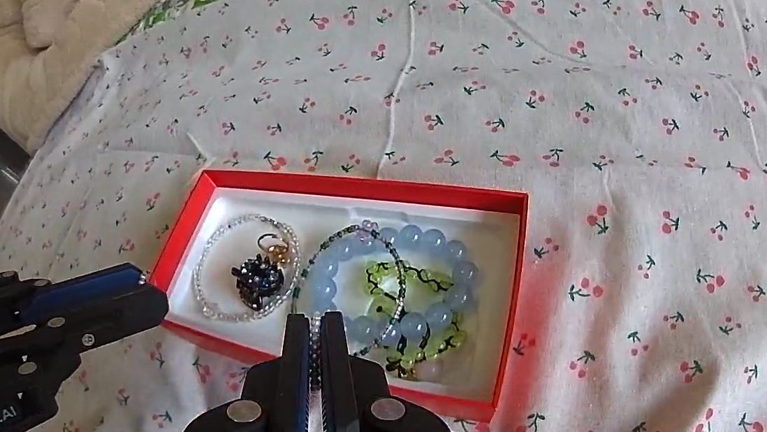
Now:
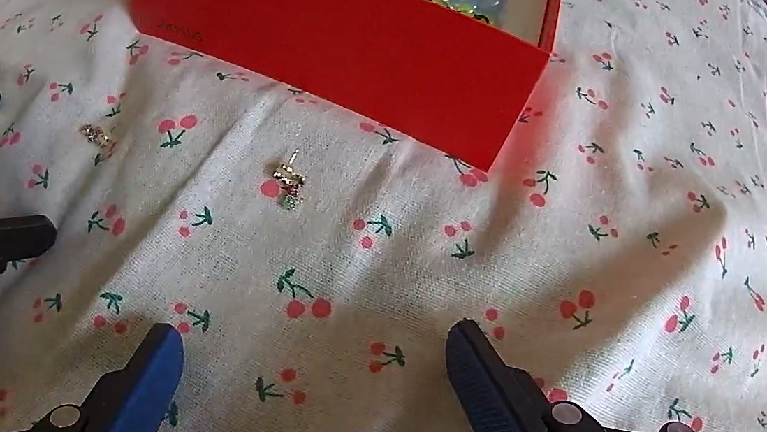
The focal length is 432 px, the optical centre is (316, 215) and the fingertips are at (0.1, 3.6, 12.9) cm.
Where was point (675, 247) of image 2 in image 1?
out of view
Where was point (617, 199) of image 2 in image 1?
[603, 409]
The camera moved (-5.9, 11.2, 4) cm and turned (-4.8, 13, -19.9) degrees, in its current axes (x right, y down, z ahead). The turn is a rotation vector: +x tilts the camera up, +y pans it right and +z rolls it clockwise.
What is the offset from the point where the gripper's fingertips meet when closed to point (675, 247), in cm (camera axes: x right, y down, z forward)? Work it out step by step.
Match in image 1: out of view, so can't triangulate
Estimated depth ~ 11.9 cm
Right of the camera ~ 13.4 cm
Down from the camera ~ 1.2 cm
From the fingertips = (right, down, depth) - fingertips = (13.4, 1.2, 11.9) - (0.1, 3.6, 12.9) = (13.3, -2.4, -1.0) cm
Between the fingers? no
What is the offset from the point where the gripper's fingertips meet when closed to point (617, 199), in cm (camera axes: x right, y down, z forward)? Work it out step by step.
Match in image 1: (603, 409)
Lens distortion: too large to triangulate
Estimated depth ~ 13.8 cm
Right of the camera ~ 11.7 cm
Down from the camera ~ -0.6 cm
From the fingertips = (right, down, depth) - fingertips = (11.7, -0.6, 13.8) - (0.1, 3.6, 12.9) = (11.6, -4.2, 0.9) cm
Between the fingers? no
